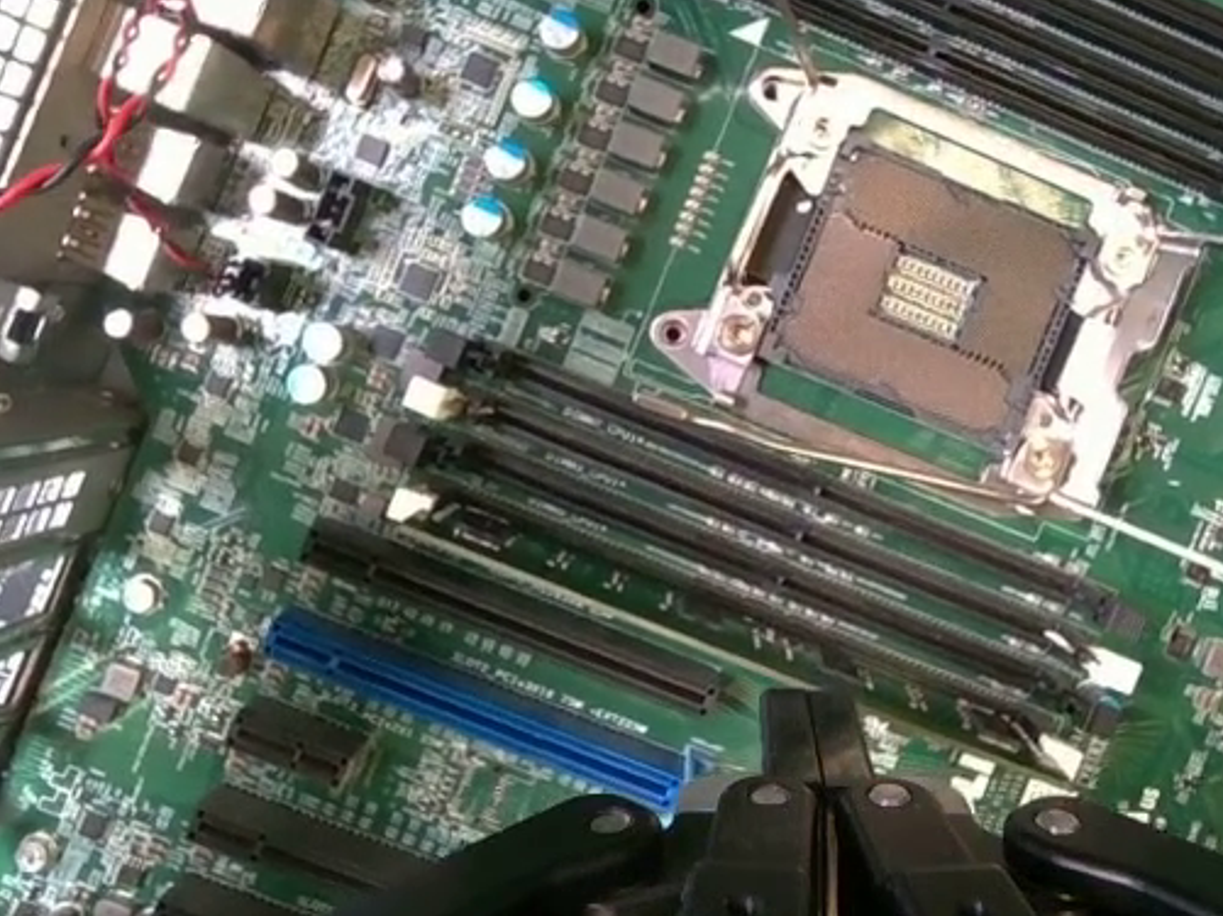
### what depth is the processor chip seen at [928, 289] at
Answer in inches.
8.3

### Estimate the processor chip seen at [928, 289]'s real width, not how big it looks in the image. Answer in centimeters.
5.8

